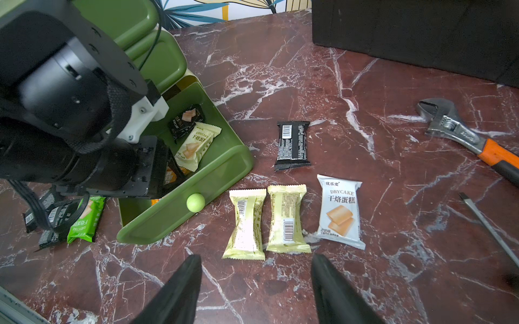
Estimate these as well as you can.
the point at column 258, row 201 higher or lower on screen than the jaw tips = Higher
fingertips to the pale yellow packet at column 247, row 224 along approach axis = 4.4 in
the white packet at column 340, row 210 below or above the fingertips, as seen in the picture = Above
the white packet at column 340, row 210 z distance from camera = 8.8 in
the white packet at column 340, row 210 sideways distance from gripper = Right by 4.1 in
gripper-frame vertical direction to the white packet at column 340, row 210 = Down
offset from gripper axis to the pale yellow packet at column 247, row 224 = Left by 0.4 in; down by 3.3 in
